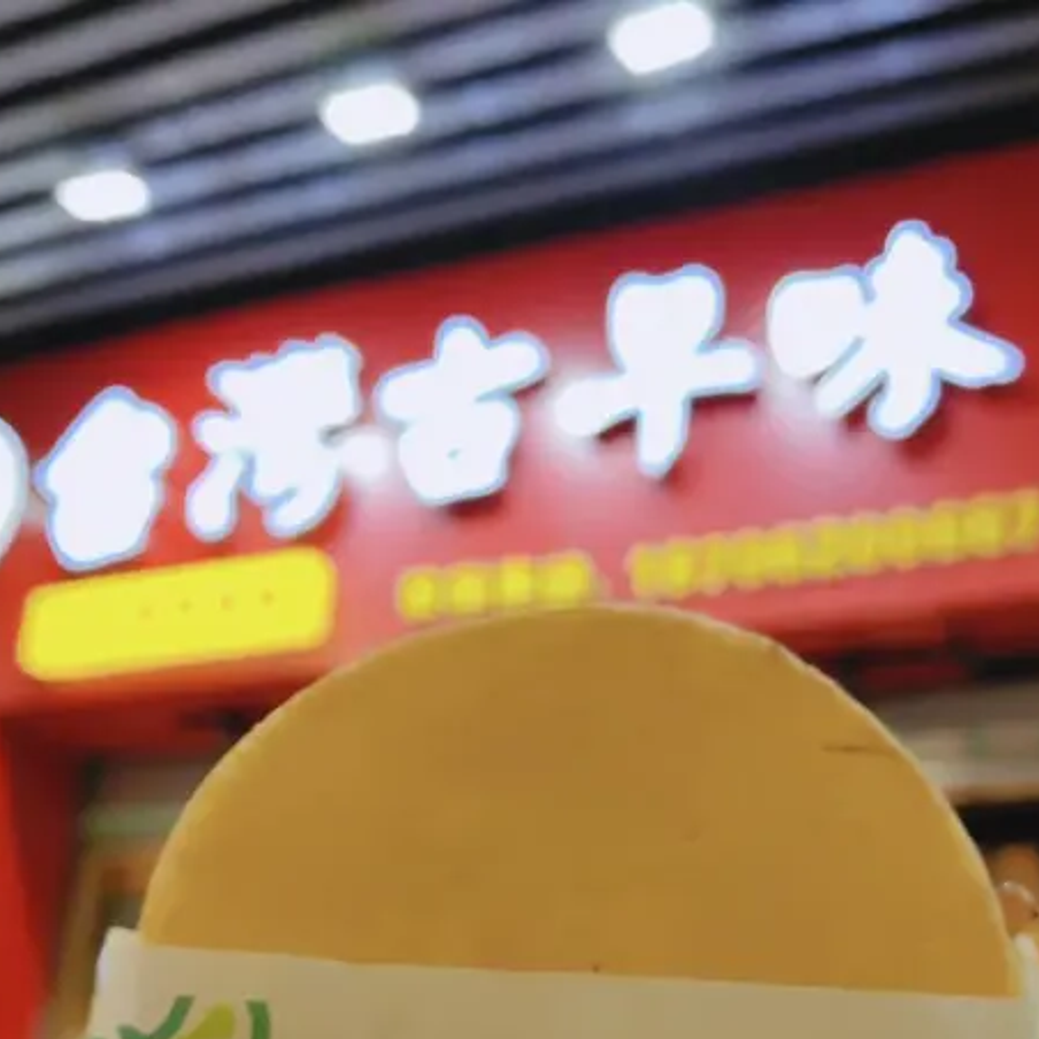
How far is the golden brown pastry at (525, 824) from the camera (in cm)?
14.2
